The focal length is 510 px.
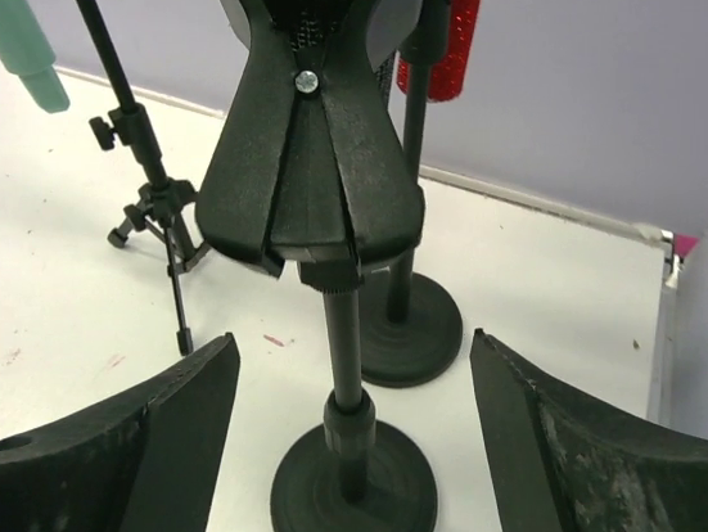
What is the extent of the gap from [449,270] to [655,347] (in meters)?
0.186

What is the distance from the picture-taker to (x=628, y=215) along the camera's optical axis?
1.650 ft

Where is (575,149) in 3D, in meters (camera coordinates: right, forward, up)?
(0.214, 0.481, 0.113)

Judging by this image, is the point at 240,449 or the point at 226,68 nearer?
the point at 240,449

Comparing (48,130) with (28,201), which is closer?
(28,201)

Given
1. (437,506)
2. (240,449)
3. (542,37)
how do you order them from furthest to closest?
1. (542,37)
2. (240,449)
3. (437,506)

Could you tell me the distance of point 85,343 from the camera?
418 mm

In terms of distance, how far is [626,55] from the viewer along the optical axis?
1.328 feet

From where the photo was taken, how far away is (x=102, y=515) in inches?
2.96

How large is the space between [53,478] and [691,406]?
16.77 inches

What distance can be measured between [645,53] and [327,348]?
35.0 centimetres

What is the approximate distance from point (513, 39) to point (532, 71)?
0.033m

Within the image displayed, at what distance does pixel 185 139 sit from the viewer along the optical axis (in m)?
0.602

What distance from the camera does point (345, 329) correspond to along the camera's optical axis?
168 millimetres

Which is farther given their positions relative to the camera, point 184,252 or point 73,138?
point 73,138

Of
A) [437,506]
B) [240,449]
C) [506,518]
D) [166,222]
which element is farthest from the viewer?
[166,222]

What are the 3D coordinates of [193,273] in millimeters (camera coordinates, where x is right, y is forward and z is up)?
(-146, 465, -7)

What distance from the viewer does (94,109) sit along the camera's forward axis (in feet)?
2.114

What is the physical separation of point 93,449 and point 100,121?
1.041 feet

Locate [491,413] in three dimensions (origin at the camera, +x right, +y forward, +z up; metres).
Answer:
(0.035, 0.124, -0.037)

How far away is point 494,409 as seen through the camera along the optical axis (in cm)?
12.1

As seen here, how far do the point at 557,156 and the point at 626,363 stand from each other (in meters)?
0.213

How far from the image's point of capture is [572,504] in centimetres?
7.4
